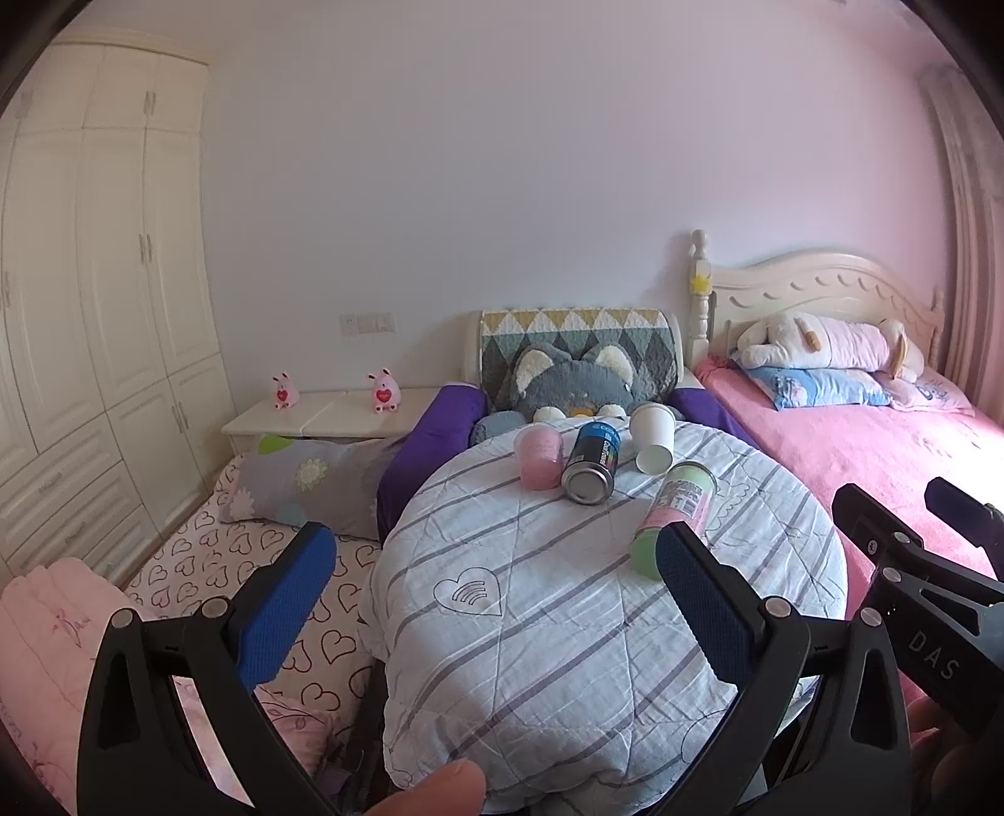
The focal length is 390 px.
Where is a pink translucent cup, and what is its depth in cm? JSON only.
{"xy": [538, 443], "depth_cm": 49.7}
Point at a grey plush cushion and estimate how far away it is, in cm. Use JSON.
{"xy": [294, 483], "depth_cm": 108.7}
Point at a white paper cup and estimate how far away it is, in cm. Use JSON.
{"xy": [653, 426], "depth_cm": 51.0}
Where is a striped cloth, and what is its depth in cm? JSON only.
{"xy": [531, 655], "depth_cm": 27.1}
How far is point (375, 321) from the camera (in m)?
1.503
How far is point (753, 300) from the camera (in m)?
1.186
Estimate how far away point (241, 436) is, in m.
1.390
